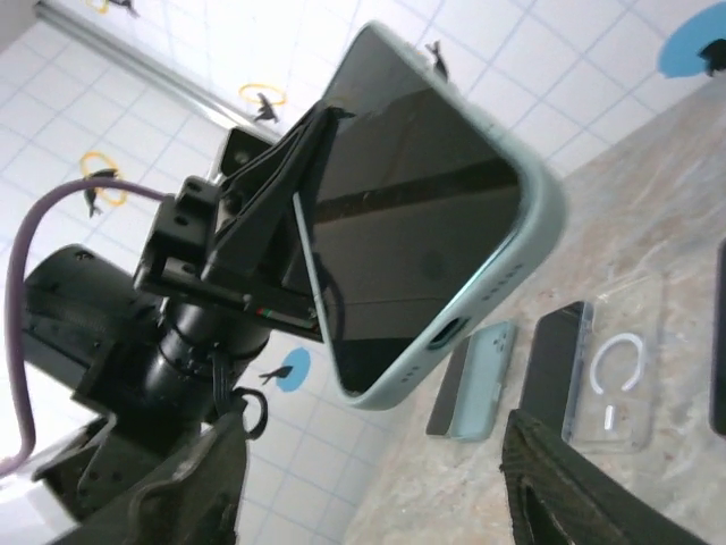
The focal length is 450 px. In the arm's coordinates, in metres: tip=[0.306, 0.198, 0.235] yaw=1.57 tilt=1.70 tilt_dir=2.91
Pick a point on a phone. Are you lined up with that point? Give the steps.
Phone: at (432, 212)
Spot straight below the gripper: right of the image
Offset right in the image ≈ 0.047 m (measured parallel to the ground, though from here the point appears left of the landing spot)
Offset up in the image ≈ 0.018 m
Image right, in the arm's axes = (cos(yaw), sin(yaw)) = (cos(1.57), sin(1.57)) = (0.001, 1.000)
Image up, in the arm's axes = (-sin(yaw), cos(yaw)) = (-1.000, 0.001)
Move = offset right × image right + offset up × image up = 0.047 × (0.001, 1.000) + 0.018 × (-1.000, 0.001) = (-0.018, 0.047) m
Target = tip + move = (0.306, 0.198) + (-0.018, 0.047) = (0.288, 0.245) m
Length of the move = √((-0.018)² + 0.047²) = 0.050 m
Lined up (within 0.02 m)? 0.050 ≥ 0.02, so no
